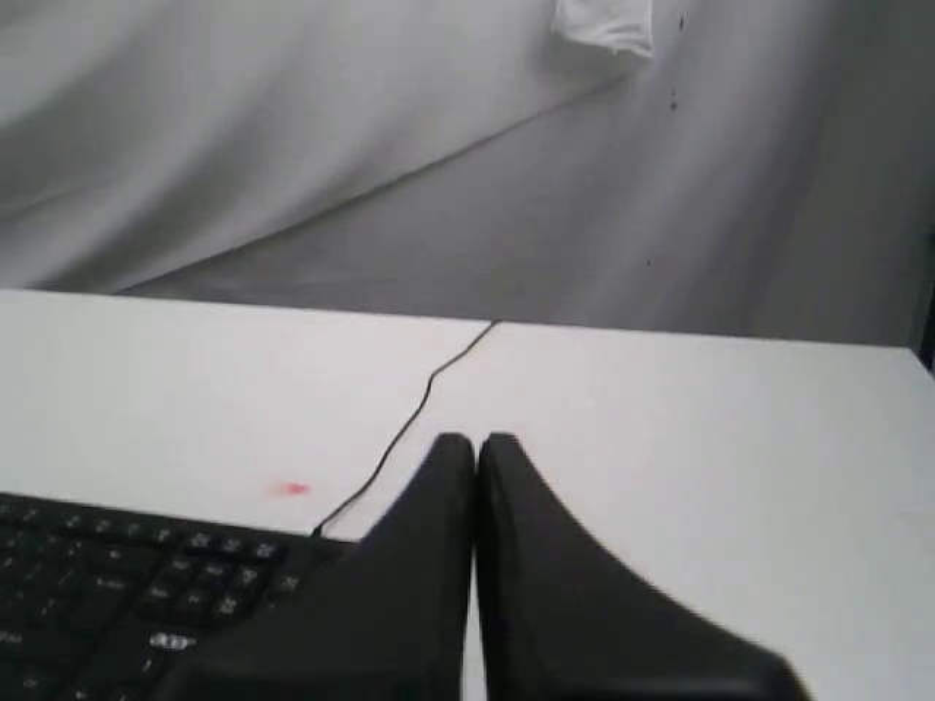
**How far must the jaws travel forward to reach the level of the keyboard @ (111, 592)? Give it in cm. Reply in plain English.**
For the fingertips to be even with the keyboard @ (111, 592), the arm must advance 20.3 cm.

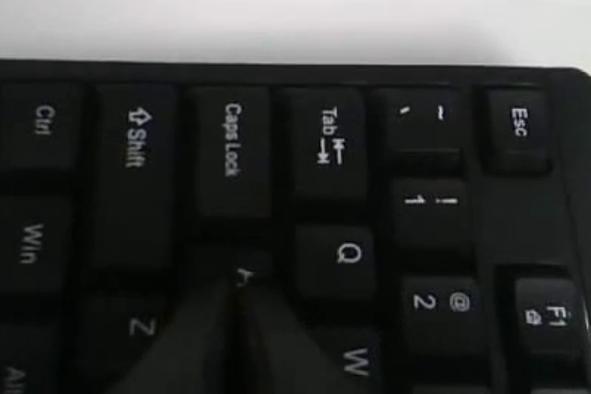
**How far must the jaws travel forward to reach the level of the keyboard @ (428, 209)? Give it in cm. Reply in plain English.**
For the fingertips to be even with the keyboard @ (428, 209), the arm must advance 2.5 cm.

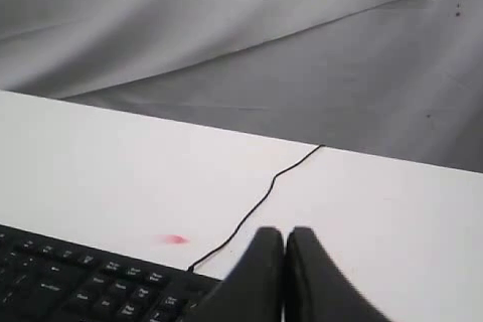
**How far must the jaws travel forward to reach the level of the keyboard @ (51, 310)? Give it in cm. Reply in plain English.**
For the fingertips to be even with the keyboard @ (51, 310), the arm must advance 20.4 cm.

